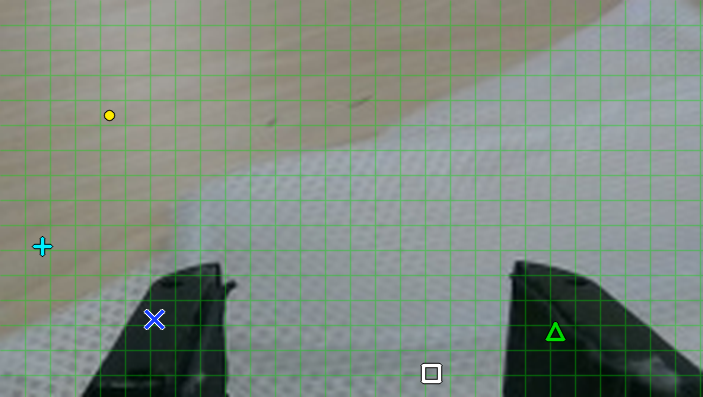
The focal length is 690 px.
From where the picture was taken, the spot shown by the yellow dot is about 258 mm away.
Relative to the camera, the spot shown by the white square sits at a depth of 194 mm.
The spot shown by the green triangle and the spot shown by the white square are 113 mm apart.
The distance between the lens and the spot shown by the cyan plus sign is 217 mm.
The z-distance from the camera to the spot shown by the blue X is 82 mm.
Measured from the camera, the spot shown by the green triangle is 86 mm away.
